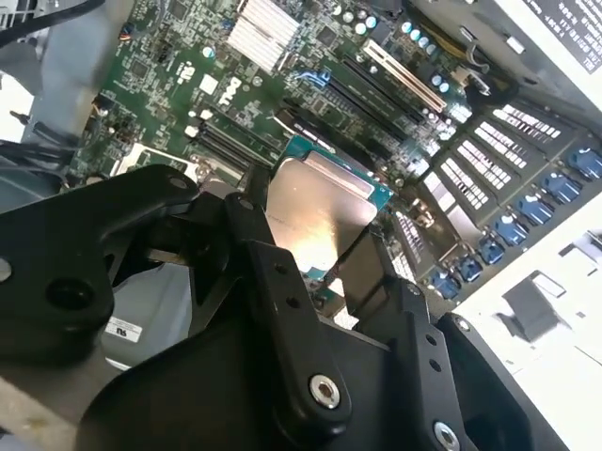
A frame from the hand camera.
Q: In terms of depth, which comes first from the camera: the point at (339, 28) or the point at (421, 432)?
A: It looks like the point at (421, 432) is nearer.
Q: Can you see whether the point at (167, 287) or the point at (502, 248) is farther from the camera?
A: Looks like the point at (167, 287).
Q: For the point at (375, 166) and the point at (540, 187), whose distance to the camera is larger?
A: The point at (375, 166) is the more distant one.
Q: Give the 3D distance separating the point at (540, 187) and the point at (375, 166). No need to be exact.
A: It's about 14 cm.
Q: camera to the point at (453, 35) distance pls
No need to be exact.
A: 27 cm, roughly.
